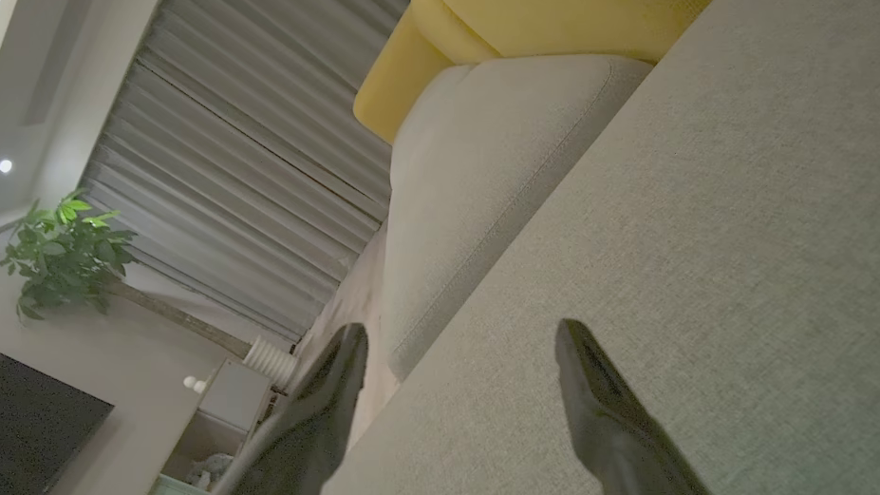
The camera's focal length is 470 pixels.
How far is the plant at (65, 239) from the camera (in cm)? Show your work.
True span ≈ 69.0 cm
Opposite edges: (61, 198), (72, 306)
Span in the image = √((72 − 61)² + (306 − 198)²) = 109 px
Depth = focal length × true span / span in the image = 470 × 69.0 / 109 = 297.5 cm
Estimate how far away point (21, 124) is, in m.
2.933
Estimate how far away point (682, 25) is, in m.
0.508
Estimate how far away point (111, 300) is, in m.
3.269
